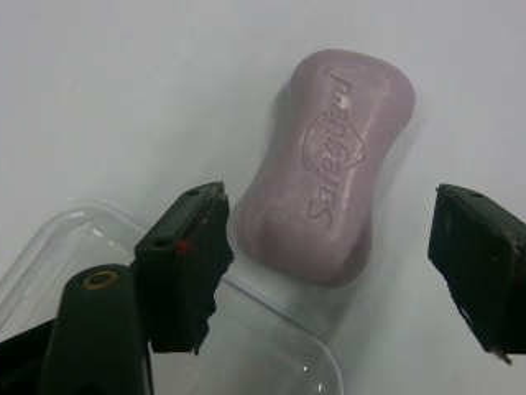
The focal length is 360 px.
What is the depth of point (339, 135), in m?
0.128
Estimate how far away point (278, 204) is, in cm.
12.3
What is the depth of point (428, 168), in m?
0.156
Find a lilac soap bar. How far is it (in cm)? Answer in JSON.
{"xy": [303, 211], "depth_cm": 12.2}
